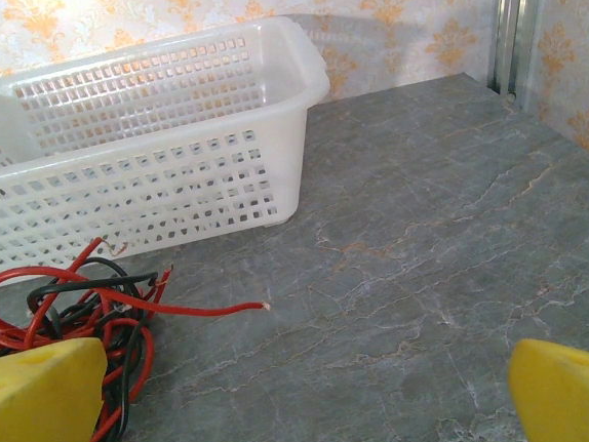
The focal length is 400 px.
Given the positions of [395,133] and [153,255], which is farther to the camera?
[395,133]

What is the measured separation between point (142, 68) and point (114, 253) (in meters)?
0.228

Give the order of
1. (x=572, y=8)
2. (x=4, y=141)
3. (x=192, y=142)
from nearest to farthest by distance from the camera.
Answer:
(x=192, y=142) < (x=572, y=8) < (x=4, y=141)

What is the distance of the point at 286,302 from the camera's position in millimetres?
247

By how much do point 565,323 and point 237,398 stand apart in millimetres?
171

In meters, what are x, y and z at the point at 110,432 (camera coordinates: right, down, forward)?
(-0.086, 0.098, 0.191)

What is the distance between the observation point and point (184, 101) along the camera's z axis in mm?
442

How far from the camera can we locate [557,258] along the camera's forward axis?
0.761 feet

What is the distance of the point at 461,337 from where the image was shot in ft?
0.673

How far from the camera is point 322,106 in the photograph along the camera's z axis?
1.534 ft

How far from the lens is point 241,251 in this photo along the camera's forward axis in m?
0.292

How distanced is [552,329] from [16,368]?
22.1cm

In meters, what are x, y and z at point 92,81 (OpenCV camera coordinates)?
(-0.214, -0.148, 0.425)

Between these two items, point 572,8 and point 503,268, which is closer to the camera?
point 503,268

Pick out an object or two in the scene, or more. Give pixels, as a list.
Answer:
- cables (73, 309)

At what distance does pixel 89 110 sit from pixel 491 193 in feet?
1.343

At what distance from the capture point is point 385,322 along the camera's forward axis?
222 mm

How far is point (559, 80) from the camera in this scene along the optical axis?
0.405 meters
